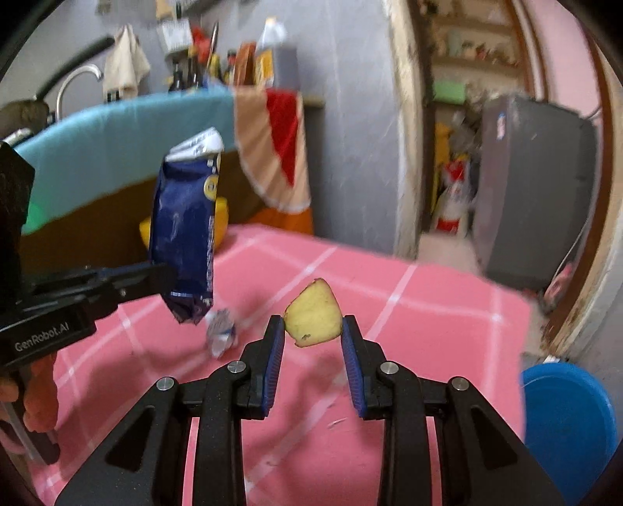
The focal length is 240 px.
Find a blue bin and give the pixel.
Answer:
[564, 412]

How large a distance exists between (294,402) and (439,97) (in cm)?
173.8

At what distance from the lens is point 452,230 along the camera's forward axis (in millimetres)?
1331

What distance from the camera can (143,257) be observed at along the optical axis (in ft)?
1.064

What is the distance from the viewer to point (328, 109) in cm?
56.8

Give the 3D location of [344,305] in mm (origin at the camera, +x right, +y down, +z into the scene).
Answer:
(35, 45, 230)

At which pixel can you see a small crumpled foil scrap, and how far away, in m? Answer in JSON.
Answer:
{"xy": [222, 335], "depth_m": 0.176}

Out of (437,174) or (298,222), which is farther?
(437,174)

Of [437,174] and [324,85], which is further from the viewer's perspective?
[437,174]

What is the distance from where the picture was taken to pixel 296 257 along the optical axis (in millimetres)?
312

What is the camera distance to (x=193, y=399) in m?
0.064

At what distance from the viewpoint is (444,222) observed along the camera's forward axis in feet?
4.393

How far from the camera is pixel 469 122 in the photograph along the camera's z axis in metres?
1.004

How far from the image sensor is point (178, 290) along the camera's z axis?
0.141m

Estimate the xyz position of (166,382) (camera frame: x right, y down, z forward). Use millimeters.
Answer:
(-49, 43, 64)

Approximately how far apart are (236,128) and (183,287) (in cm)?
34.4

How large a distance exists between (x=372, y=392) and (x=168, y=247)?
0.453ft

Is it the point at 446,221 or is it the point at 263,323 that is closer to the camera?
the point at 263,323

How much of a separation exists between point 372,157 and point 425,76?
0.945m
